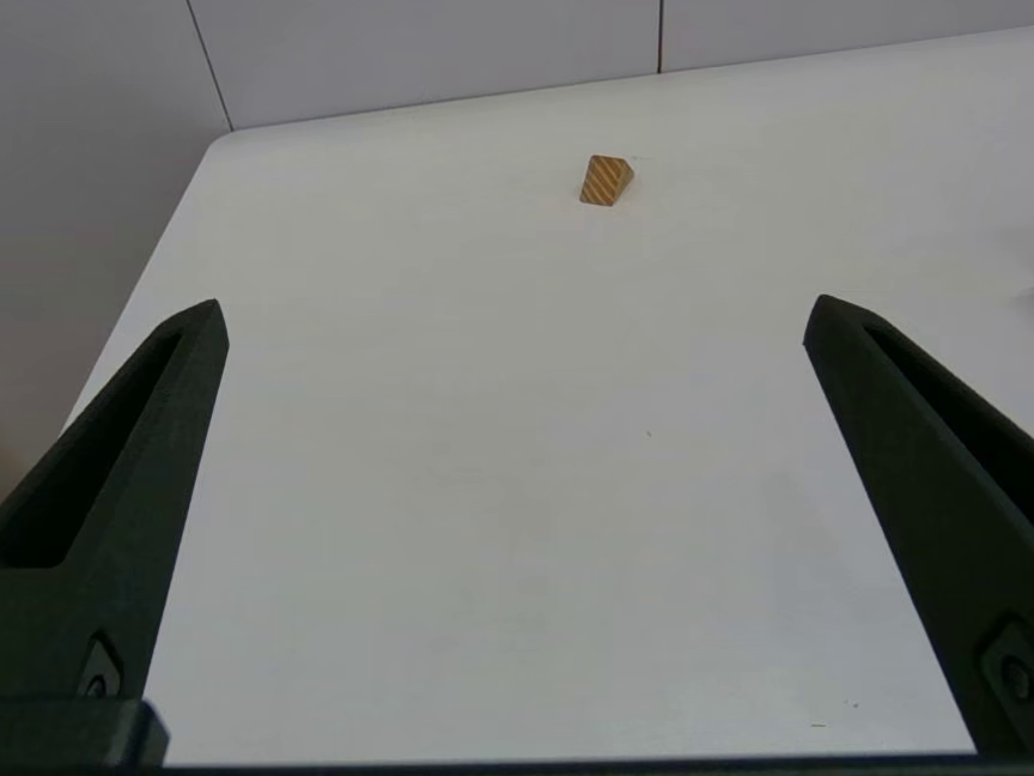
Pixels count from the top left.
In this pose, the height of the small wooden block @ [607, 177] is 20 mm.
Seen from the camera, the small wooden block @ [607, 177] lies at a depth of 542 mm.
